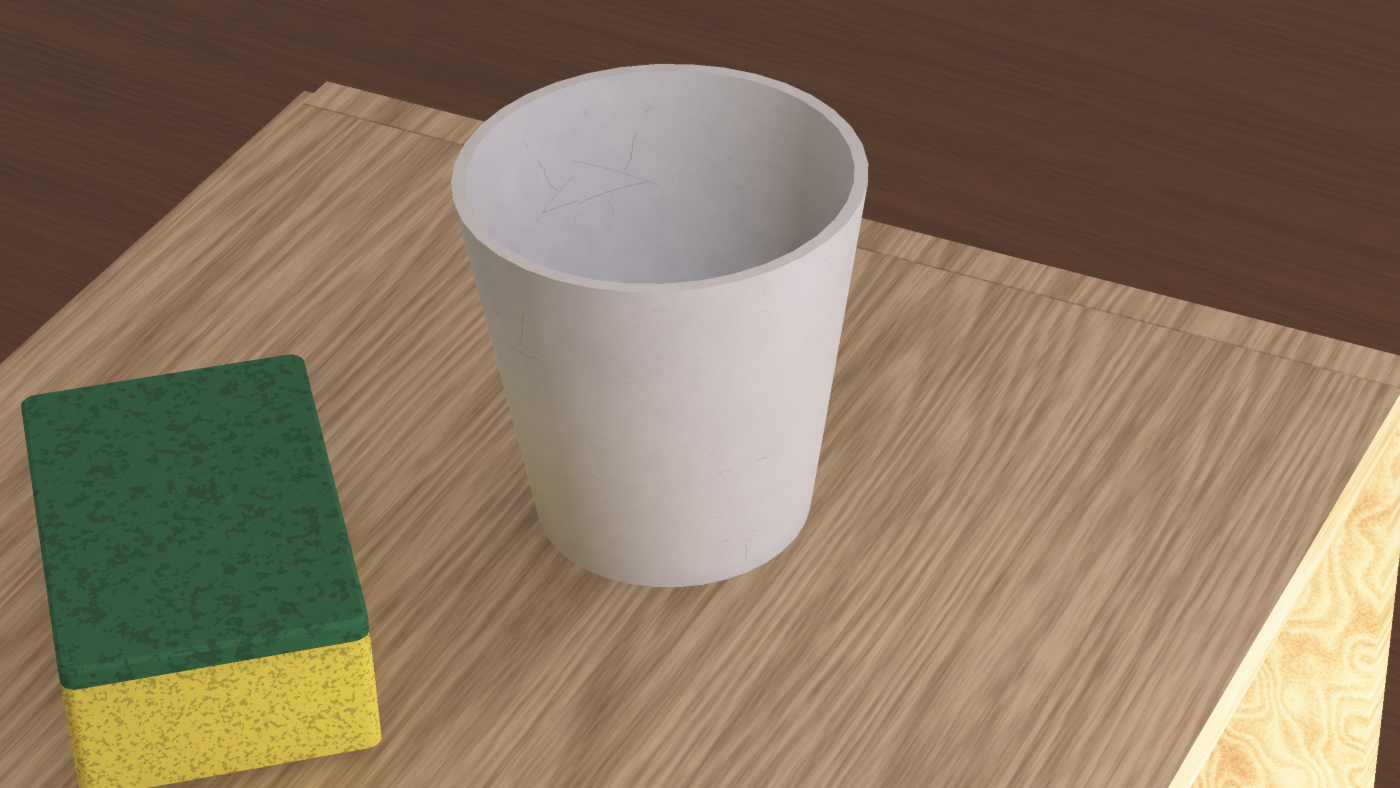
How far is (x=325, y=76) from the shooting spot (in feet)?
7.273

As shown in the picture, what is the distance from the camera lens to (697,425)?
766 millimetres

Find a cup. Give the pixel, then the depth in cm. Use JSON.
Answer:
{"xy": [669, 375], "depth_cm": 75.5}

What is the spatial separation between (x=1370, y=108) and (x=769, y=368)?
1451 mm

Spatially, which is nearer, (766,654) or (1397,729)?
(766,654)

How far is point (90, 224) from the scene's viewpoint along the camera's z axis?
6.860 feet

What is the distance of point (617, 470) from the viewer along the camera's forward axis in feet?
2.551

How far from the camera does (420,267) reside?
2.977ft

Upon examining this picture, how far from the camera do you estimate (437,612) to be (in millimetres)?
798

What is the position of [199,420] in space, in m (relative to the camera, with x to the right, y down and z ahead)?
(-0.111, 0.006, 0.796)

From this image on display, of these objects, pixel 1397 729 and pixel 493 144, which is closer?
pixel 493 144

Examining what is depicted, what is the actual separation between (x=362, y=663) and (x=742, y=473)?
3.77 inches

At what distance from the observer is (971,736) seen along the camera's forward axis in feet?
2.491

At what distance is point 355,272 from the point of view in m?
0.906

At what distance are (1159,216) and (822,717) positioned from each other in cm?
133.1

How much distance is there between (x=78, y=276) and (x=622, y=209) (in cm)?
127.2

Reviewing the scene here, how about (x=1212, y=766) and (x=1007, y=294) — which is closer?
(x=1007, y=294)

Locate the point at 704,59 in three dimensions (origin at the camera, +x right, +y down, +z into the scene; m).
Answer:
(0.003, -0.208, 2.219)
